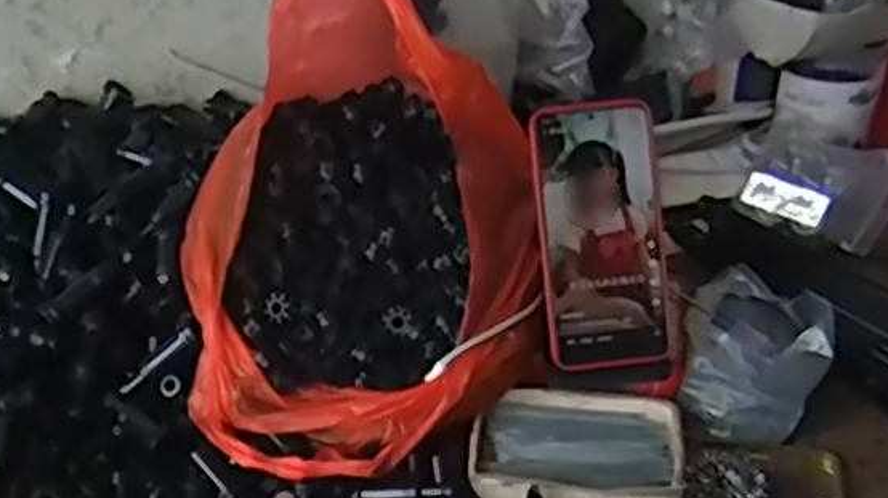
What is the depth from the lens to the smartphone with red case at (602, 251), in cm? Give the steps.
Edges: (590, 100), (616, 371)
Physical size across the line of sight ≈ 17.0 cm
Size in the image = √((616 − 590)² + (371 − 100)²) = 272 px
Focal length ≈ 970 px
Depth = focal length × physical size / size in the image = 970 × 17.0 / 272 = 60.6 cm
